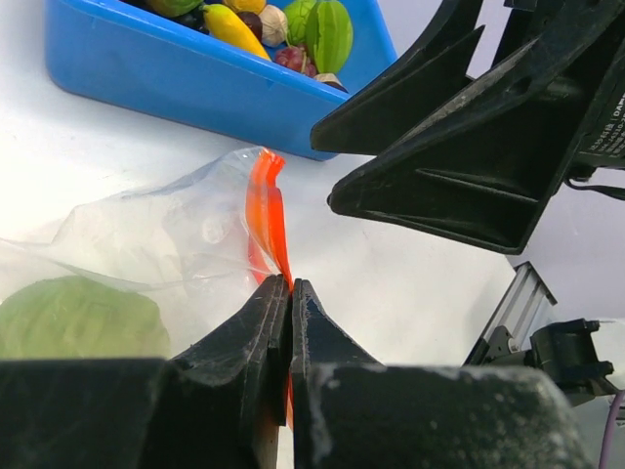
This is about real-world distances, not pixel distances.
(1) How far from pixel [420, 167] is pixel [100, 263]? No need to be exact.
Solution: 27 centimetres
(2) What's the depth to pixel [104, 276]? No need to be exact.
Solution: 33 centimetres
(3) Tell me the distance between the camera and pixel [276, 48]. No need to be exact.
Solution: 59 centimetres
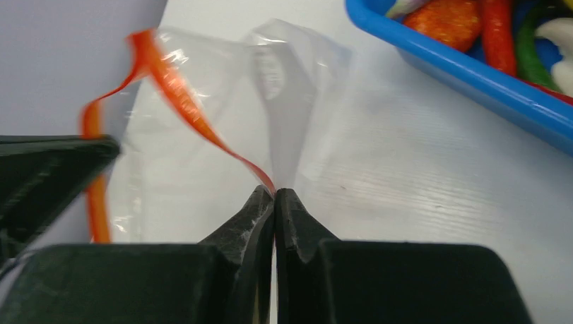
(4) How far from pixel [338, 99] is pixel [340, 222]? No need to be exact.
Solution: 16 centimetres
(5) What's the depth to pixel [402, 187]? No need to be exact.
Solution: 35 centimetres
(6) Tell me the distance between the camera and pixel [258, 31]. No need to be exact.
Solution: 51 centimetres
